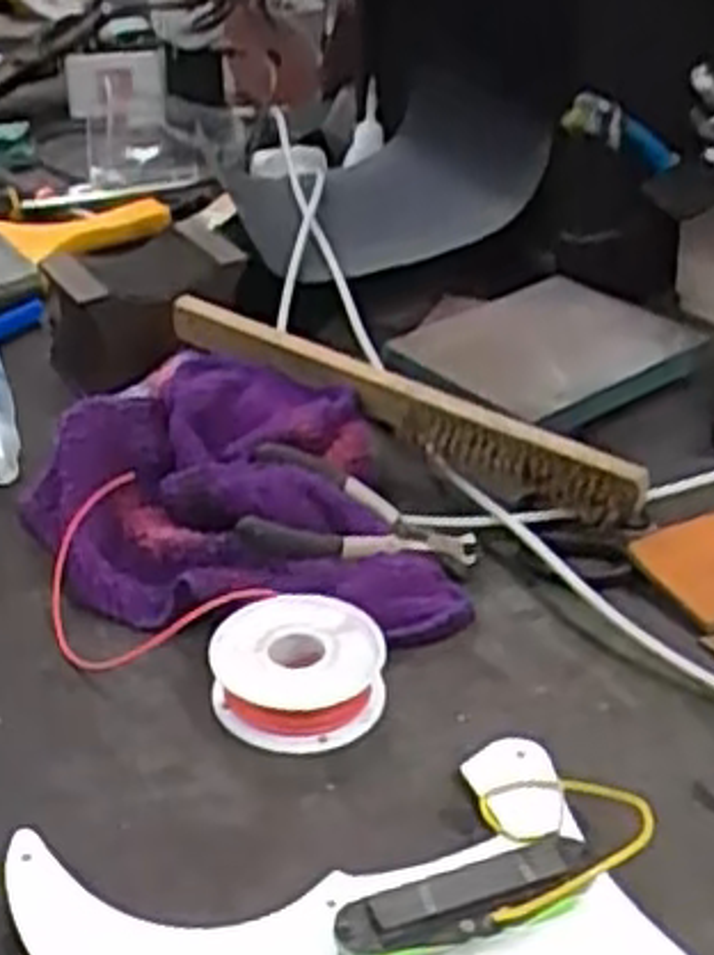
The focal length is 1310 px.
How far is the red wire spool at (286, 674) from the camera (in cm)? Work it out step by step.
Endpoints: (208, 661), (387, 661)
Real size ≈ 6.5 cm
Size in the image = 387 - 208 = 179 px
Depth = focal length × real size / size in the image = 1310 × 6.5 / 179 = 47.6 cm
